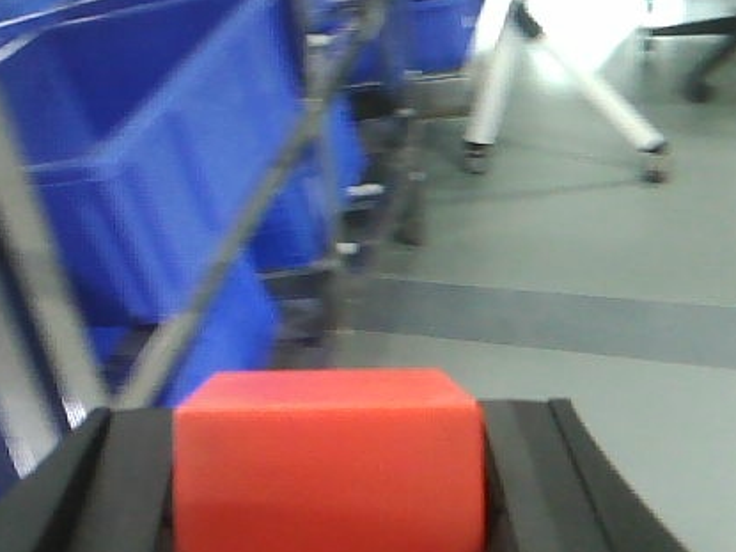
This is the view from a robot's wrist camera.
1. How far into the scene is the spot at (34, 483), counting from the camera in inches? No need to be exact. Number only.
4
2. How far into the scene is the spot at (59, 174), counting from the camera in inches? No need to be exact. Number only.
27
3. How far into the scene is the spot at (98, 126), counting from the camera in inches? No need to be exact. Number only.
47
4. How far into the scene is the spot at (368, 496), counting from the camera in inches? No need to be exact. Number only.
4
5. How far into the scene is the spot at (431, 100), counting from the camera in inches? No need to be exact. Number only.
80
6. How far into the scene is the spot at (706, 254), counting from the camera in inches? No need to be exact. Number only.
77
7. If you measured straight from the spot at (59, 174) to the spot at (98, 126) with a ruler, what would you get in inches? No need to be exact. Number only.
21
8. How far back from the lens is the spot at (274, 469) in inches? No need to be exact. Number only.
4
